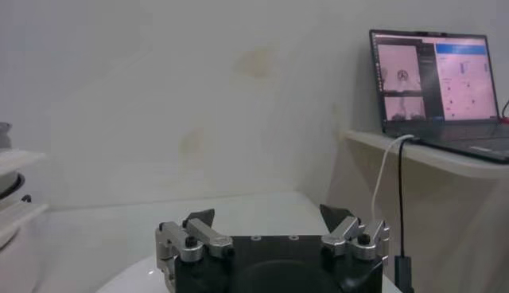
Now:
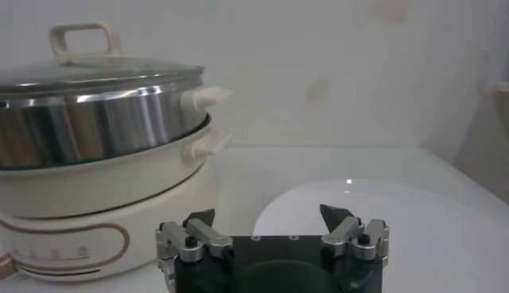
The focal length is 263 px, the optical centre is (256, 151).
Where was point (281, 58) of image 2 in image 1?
[150, 108]
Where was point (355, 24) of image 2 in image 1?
[222, 78]
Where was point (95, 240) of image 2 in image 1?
out of view
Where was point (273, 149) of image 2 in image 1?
[146, 205]
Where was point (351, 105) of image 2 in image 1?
[226, 154]
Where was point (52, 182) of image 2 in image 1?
out of view
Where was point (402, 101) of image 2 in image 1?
[274, 149]
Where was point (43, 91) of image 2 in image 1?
out of view
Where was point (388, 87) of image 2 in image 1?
[260, 136]
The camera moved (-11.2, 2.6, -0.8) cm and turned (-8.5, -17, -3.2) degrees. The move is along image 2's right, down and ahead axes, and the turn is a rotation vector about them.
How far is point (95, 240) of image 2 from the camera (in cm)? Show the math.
Same point in image 1: out of view, so can't triangulate
Depth by eye ~ 27.6 cm
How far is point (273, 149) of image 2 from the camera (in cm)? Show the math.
Same point in image 1: (146, 205)
Lens distortion: small
With the camera's turn undone = (146, 205) rotated by (8.5, 17, 3.2) degrees = (229, 159)
Disparity in x = 229 - 273 = -44 px
Pixels from centre = 229 - 256 = -27 px
Depth = (focal length * move right - pixels from centre * move ahead) / disparity = (263 * (-11.2) - (-27) * (-0.8)) / (-44) = (-2945.6 - 21.6) / (-44) = -2967.2 / (-44) = 67.4 cm
